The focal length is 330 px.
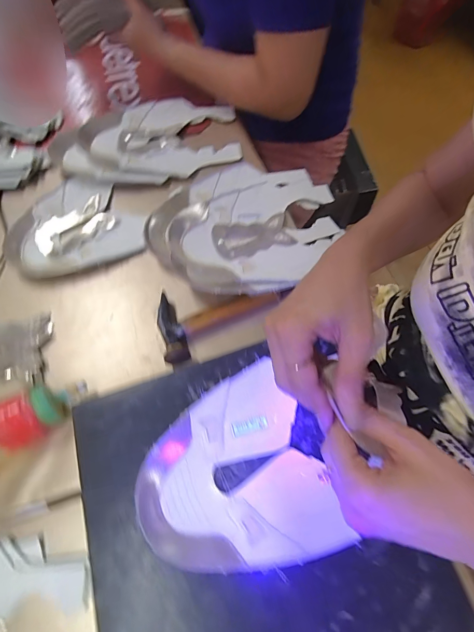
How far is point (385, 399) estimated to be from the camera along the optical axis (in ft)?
0.932

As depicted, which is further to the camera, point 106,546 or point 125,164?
point 125,164

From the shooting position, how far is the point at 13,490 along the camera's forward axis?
34.2cm

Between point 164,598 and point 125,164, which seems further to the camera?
point 125,164

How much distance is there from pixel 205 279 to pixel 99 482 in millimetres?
243

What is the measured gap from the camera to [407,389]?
34.6cm

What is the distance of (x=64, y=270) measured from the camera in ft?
1.438

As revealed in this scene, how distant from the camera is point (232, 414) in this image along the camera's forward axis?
34.2 cm

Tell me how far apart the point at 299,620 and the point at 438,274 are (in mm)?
302

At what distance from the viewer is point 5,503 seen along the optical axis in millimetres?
339

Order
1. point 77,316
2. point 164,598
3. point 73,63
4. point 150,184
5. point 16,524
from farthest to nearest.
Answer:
point 73,63
point 150,184
point 77,316
point 16,524
point 164,598

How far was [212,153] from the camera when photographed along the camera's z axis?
1.740 feet

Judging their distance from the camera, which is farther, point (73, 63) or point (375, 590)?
point (73, 63)

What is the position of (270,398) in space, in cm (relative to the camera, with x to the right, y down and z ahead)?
(3.6, 8.7, 34.7)

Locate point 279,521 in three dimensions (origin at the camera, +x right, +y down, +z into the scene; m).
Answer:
(0.039, 0.187, 0.300)

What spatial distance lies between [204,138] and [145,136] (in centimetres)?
9.8

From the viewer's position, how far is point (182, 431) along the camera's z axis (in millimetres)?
330

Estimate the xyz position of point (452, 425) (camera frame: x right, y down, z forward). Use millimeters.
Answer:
(200, 101, 306)

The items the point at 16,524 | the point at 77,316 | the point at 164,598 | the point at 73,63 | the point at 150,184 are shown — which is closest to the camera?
the point at 164,598

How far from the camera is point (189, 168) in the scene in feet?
1.686

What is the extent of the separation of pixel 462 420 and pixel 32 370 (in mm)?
452

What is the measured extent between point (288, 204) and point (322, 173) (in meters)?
0.261

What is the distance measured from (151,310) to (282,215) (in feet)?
0.742
